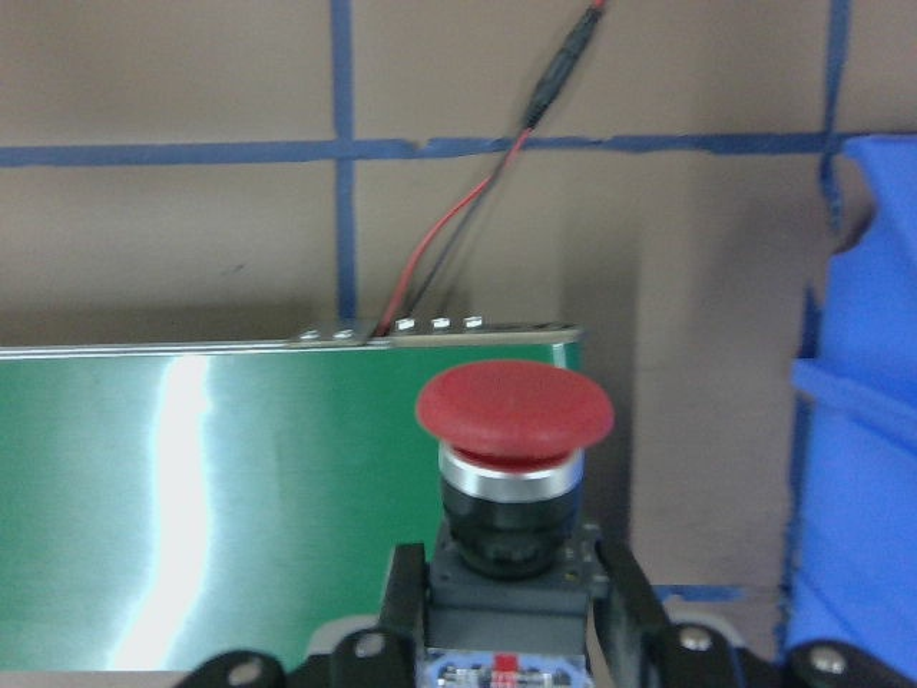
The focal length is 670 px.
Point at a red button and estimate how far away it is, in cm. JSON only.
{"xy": [517, 414], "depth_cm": 13.7}
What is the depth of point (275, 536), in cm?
29.6
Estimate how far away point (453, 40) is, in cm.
32.2
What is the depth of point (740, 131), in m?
0.33
